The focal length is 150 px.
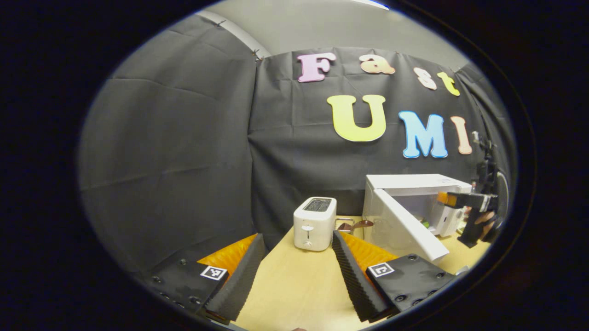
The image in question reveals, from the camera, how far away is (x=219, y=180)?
656 mm

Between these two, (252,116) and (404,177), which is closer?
(404,177)

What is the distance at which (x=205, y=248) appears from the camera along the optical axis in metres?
0.508

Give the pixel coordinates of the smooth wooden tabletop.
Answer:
[294, 294]

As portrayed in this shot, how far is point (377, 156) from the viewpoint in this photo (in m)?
0.724

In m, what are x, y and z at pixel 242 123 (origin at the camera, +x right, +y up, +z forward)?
(-0.319, 0.305, 0.820)

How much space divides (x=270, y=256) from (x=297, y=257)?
98mm

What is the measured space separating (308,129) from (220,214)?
2.330 feet

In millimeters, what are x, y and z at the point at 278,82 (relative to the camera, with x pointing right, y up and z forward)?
(-121, 714, 902)

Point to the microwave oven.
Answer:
(414,207)

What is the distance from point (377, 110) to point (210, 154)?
3.106 feet

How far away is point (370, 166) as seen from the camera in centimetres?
73.9

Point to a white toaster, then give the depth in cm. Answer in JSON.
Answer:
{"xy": [315, 223], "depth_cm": 44.4}

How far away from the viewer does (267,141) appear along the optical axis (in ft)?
2.838

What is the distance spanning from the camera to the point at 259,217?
92.6 centimetres

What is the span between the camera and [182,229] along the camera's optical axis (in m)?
0.437

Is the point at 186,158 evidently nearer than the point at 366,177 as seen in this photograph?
Yes

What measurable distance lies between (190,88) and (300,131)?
26.55 inches

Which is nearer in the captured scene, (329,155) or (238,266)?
(238,266)

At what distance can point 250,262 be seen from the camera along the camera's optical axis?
8.8 centimetres
